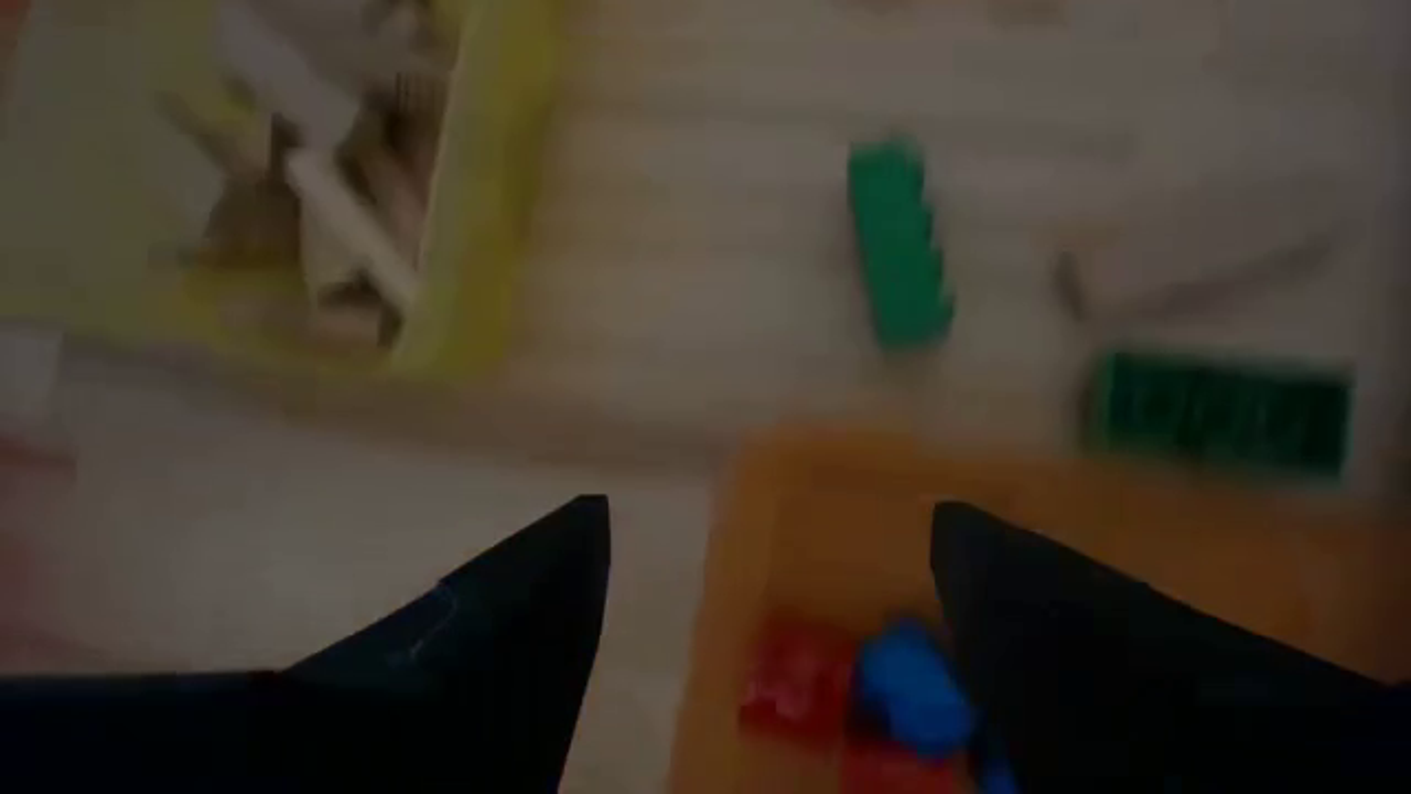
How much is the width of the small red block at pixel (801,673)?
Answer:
~3.2 centimetres
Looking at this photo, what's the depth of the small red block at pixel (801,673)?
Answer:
~23.0 centimetres
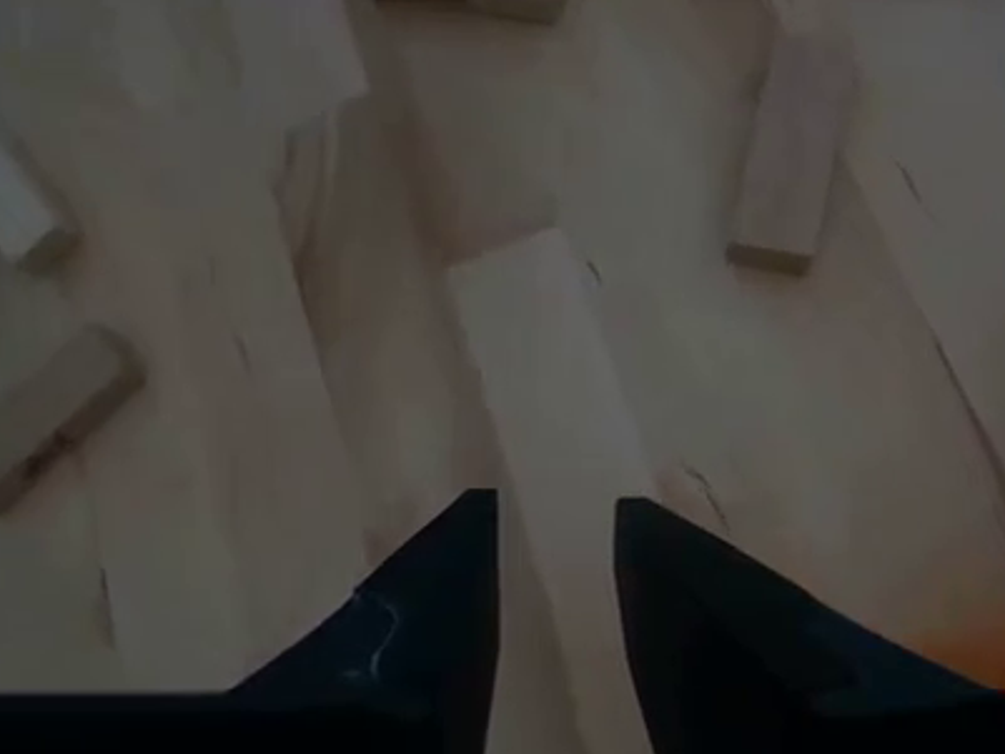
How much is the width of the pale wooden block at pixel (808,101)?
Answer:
~2.6 centimetres
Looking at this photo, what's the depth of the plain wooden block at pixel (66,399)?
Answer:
~28.0 centimetres
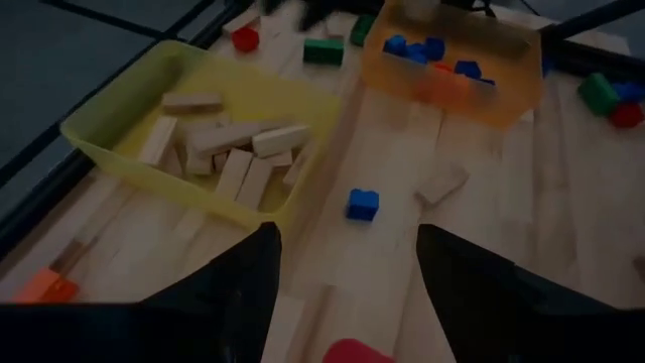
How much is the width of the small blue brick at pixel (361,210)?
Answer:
~3.4 centimetres
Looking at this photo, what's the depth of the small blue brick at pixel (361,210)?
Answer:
~36.0 centimetres
